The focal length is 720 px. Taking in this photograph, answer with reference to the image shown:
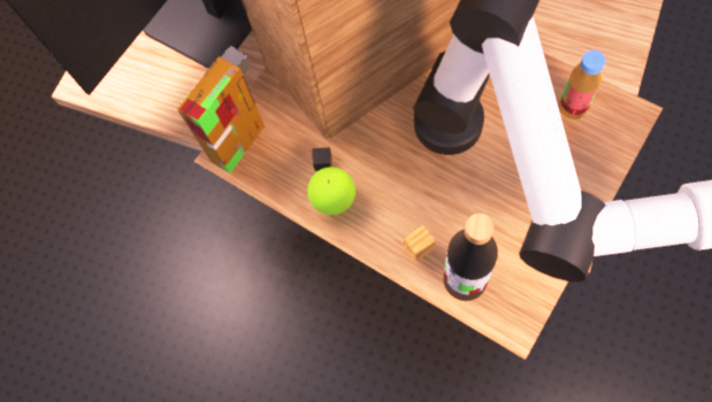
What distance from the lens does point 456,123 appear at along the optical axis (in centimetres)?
96.8

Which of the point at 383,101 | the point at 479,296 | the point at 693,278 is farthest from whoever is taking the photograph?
the point at 693,278

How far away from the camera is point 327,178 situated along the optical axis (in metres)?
0.996

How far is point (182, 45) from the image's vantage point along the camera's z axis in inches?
45.51

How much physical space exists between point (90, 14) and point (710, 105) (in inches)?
56.94

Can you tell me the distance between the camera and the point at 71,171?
5.899 feet

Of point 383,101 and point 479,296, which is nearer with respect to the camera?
point 479,296

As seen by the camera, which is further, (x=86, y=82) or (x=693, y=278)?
(x=693, y=278)

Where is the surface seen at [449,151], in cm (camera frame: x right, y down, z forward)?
(13.6, -7.3, 104.5)

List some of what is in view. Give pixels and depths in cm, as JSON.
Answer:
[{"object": "bottle", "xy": [471, 259], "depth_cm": 83.2}, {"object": "box", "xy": [222, 114], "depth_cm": 96.3}, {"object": "block", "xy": [419, 244], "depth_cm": 97.8}]

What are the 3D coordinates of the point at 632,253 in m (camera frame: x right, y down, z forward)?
(0.620, 0.117, 1.622)

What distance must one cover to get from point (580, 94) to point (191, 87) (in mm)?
593

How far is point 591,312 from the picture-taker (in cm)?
158.2

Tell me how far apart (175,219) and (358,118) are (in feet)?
2.606

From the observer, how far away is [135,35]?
1038 millimetres

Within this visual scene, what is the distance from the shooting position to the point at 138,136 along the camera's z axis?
1.820 metres

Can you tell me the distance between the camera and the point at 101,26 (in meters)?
0.967

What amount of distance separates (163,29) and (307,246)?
0.675 m
